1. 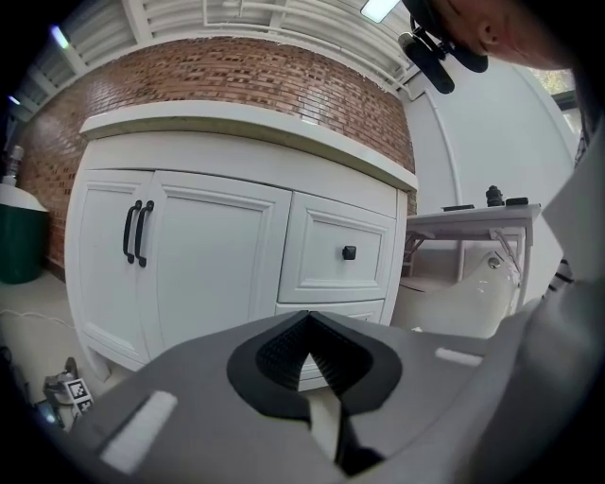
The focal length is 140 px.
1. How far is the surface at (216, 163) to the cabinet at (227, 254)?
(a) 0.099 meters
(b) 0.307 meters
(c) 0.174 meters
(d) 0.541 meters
(c)
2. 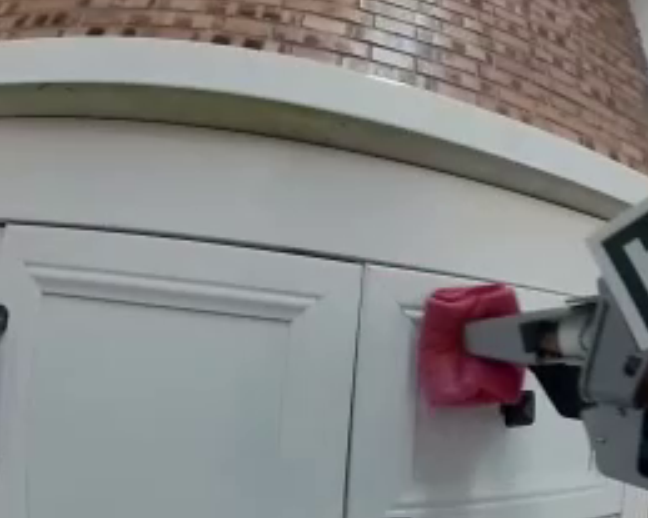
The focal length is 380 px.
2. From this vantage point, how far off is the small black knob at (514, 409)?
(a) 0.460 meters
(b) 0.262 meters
(b)
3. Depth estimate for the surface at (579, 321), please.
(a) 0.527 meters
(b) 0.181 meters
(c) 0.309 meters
(b)
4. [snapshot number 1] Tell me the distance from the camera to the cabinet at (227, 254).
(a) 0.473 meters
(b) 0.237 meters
(b)
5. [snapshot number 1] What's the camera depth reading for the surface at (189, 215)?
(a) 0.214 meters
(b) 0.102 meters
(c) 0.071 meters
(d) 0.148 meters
(a)
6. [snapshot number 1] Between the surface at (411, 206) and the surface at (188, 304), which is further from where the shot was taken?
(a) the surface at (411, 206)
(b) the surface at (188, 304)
(a)
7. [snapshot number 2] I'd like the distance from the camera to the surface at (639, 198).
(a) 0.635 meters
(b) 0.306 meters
(b)
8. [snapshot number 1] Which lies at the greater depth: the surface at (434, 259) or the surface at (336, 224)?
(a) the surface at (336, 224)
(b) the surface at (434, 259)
(b)
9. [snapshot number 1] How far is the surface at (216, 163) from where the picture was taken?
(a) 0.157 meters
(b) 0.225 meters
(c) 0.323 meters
(b)
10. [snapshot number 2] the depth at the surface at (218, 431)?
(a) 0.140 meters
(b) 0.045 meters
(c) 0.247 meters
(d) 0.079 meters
(c)
